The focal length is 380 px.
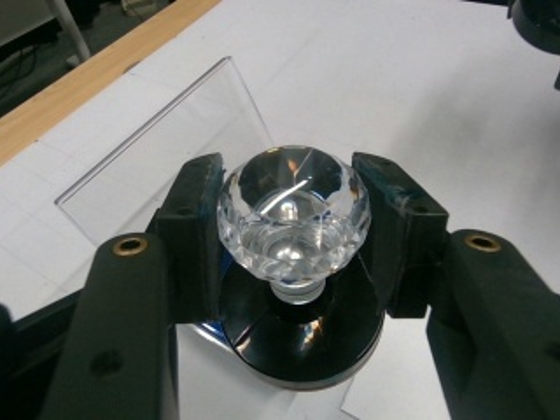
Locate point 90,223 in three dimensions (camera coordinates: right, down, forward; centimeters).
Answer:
(-9.5, 0.7, 18.7)

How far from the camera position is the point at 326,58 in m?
0.397

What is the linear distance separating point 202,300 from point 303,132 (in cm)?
26.1

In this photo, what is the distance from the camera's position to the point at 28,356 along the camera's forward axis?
2.57 inches

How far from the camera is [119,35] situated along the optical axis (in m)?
1.861

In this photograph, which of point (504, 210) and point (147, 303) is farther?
point (504, 210)

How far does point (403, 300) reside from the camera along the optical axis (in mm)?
88

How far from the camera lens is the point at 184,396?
204 millimetres

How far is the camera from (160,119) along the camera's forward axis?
0.681 ft

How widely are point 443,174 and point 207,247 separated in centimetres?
25.3

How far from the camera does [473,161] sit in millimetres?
297

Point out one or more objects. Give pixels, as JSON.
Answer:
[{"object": "clear crystal stamp", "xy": [293, 210]}]

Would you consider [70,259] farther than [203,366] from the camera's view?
Yes

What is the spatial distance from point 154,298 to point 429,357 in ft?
0.629

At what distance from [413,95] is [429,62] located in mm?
59

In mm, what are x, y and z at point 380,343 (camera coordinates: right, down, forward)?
(57, 76, 216)

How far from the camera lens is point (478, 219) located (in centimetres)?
26.4

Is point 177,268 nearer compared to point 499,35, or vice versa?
point 177,268
